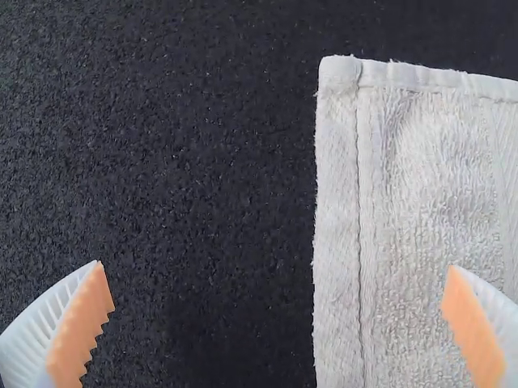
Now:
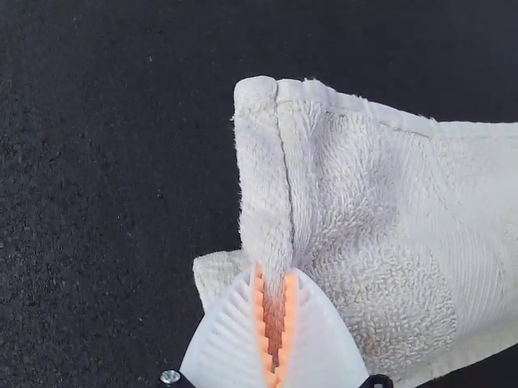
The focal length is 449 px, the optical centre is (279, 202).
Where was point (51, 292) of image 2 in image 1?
out of view
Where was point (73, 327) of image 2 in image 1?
out of view
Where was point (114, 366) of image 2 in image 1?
out of view
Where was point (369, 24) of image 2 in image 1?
out of view
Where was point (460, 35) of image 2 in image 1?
out of view
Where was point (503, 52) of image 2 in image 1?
out of view
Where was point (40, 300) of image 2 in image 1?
out of view
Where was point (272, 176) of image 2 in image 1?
moved
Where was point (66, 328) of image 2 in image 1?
out of view
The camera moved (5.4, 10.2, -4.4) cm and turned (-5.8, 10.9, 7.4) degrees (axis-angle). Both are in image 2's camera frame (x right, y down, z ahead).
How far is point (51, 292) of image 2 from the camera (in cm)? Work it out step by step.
Same point in image 1: out of view, so can't triangulate
Depth ≈ 15.6 cm
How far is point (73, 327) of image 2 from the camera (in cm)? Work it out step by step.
Same point in image 1: out of view, so can't triangulate
Depth ≈ 15.6 cm
